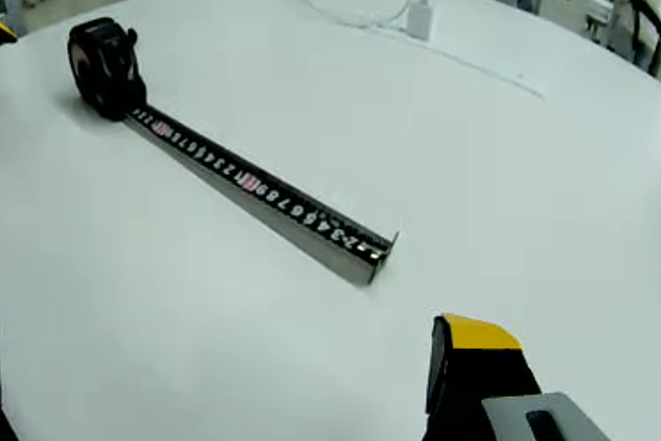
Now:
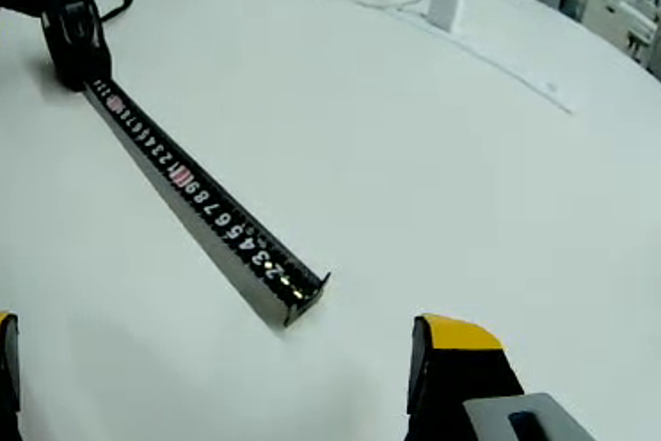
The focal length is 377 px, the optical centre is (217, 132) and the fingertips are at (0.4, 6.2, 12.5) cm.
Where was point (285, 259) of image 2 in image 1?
[357, 231]
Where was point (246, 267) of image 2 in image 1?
[328, 244]
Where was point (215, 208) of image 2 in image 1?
[288, 203]
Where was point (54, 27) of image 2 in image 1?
[92, 62]
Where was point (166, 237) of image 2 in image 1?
[240, 232]
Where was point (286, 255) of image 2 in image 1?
[358, 228]
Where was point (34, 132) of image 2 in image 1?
[86, 160]
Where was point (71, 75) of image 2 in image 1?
[109, 106]
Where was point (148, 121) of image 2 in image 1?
[202, 140]
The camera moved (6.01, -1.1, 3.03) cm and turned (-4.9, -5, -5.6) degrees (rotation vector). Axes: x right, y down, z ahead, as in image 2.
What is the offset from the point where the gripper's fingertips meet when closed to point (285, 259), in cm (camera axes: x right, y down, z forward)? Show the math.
In image 1: (357, 231)
Lens distortion: too large to triangulate
Depth ≈ 16.5 cm
Right of the camera ≈ 3.1 cm
Down from the camera ≈ 5.8 cm
Offset = (right, down, depth) − fingertips = (3.1, 5.8, 16.5) − (0.4, 6.2, 12.5) = (2.7, -0.4, 4.0) cm
Between the fingers? no
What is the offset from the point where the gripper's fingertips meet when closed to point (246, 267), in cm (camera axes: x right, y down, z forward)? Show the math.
In image 1: (328, 244)
Lens distortion: small
Without the rotation = (328, 244) rotated by (4.9, 5, 5.6) degrees = (352, 224)
Parallax in x = 352 − 246 = 106 px
Pixels from centre = 352 − 217 = 135 px
Depth = (focal length × move right − pixels from centre × move ahead) / parallax = (377 × 6.01 − 135 × 3.03) / 106 = (2265.77 − 409.05) / 106 = 1856.72 / 106 = 17.5 cm
Right of the camera ≈ 1.4 cm
Down from the camera ≈ 6.6 cm
Offset = (right, down, depth) − fingertips = (1.4, 6.6, 17.5) − (0.4, 6.2, 12.5) = (1.0, 0.4, 5.0) cm
Between the fingers? no
